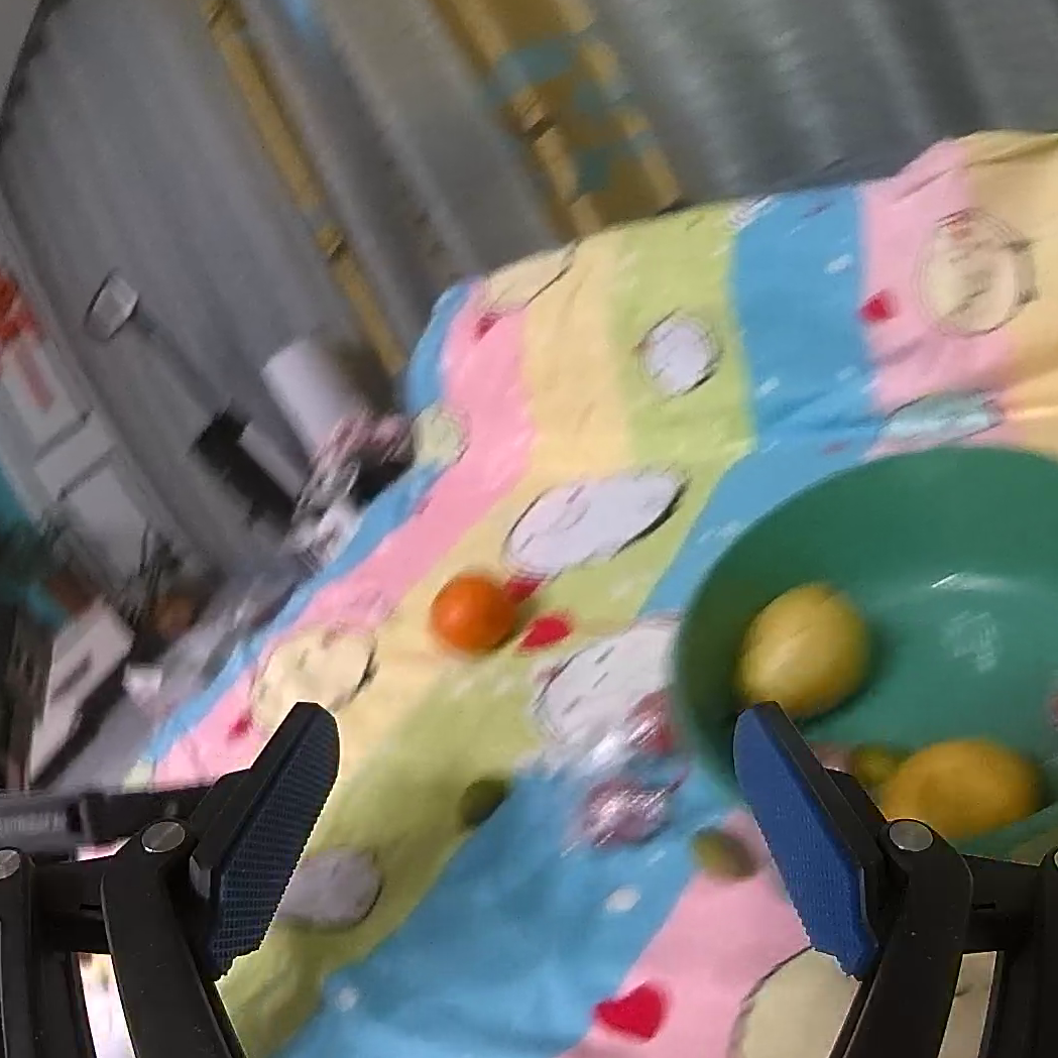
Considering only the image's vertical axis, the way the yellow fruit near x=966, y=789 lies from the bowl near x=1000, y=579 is down.
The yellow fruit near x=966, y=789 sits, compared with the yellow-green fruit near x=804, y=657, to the right in the photo.
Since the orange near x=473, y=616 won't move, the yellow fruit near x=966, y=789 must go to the left in the image to meet it.
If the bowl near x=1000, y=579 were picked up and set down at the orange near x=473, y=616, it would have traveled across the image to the left.
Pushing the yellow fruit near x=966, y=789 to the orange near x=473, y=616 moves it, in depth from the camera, farther
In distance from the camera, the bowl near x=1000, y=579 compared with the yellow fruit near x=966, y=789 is farther.
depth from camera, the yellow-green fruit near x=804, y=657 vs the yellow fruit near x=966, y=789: farther
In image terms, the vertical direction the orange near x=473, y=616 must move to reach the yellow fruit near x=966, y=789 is down.
